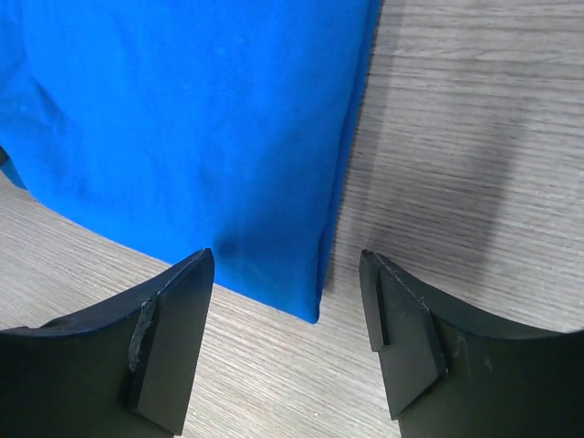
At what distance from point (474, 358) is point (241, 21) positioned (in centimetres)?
14.3

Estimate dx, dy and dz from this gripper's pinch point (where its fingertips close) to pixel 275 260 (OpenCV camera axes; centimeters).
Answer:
(-0.5, 0.1, 1.2)

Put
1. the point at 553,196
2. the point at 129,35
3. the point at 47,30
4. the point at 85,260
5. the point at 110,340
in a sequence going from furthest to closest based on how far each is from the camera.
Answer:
the point at 85,260, the point at 47,30, the point at 129,35, the point at 553,196, the point at 110,340

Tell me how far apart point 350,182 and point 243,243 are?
2.26 inches

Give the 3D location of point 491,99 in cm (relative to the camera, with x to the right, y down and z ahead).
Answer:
(6.7, -4.0, 12.0)

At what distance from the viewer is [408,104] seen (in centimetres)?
13.2

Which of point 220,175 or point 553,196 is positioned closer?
point 553,196

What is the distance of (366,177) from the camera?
0.146m

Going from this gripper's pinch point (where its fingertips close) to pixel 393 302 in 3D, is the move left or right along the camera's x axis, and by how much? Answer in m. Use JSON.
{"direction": "right", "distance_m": 0.033}

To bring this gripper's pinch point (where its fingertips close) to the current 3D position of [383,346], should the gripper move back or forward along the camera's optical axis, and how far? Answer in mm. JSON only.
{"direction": "back", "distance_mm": 29}

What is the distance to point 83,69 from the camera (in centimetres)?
19.7

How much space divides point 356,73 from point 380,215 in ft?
0.184

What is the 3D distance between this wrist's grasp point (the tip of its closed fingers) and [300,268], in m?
0.010

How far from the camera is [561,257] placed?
12.1cm

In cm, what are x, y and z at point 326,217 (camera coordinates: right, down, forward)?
(1.4, 0.0, 14.8)

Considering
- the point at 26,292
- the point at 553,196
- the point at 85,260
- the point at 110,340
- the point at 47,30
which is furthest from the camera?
the point at 26,292

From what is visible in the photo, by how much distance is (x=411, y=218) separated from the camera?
0.141 m

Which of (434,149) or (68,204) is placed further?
(68,204)

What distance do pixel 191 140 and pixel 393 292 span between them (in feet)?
0.382

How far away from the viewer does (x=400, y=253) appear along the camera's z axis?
0.146m

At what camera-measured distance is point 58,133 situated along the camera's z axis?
216 millimetres

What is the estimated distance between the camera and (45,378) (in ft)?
0.177

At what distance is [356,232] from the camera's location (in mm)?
153

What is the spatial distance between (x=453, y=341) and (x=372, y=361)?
0.104 meters

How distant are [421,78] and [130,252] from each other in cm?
19.2

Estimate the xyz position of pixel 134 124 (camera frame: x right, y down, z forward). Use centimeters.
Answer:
(-8.3, -4.9, 18.7)

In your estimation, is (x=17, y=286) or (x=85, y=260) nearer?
(x=85, y=260)
